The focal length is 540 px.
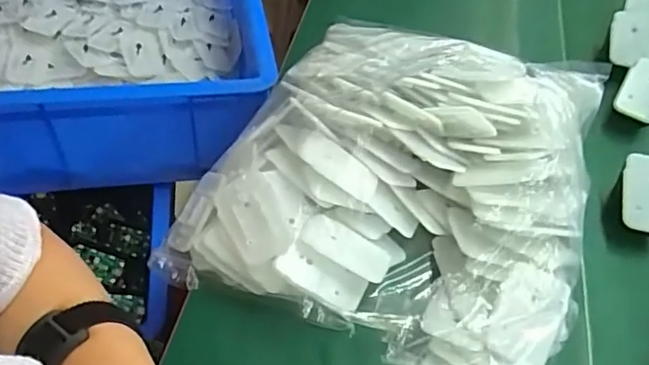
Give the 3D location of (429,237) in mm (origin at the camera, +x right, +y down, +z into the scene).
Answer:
(83, 45, 439)

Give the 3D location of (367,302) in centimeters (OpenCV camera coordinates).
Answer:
(3.1, 9.0, 39.8)

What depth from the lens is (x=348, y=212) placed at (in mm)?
434

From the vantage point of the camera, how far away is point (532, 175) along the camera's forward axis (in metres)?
0.42

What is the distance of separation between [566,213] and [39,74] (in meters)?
0.59

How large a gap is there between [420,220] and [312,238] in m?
0.10

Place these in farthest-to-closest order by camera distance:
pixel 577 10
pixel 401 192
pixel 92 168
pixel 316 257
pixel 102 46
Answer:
pixel 577 10
pixel 102 46
pixel 92 168
pixel 401 192
pixel 316 257

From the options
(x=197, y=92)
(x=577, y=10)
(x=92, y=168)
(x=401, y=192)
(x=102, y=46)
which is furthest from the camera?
(x=577, y=10)

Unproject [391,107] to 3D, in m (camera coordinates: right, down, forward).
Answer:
(0.055, -0.061, 0.467)

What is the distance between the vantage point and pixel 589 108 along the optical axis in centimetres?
49.5

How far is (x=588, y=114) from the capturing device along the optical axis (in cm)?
49.3

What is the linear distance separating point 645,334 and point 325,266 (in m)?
0.24

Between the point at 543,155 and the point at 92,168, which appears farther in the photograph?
the point at 92,168

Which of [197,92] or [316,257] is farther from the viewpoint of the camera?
[197,92]

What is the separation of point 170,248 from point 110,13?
426mm

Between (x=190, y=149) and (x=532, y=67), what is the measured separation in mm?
351

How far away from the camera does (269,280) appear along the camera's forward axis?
391 mm

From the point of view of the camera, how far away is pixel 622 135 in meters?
0.55

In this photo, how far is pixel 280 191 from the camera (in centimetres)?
42.6

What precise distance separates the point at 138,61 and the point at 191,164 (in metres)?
0.16

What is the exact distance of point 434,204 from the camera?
0.46m

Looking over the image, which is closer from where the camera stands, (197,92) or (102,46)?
(197,92)

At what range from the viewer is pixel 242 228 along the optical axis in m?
0.40
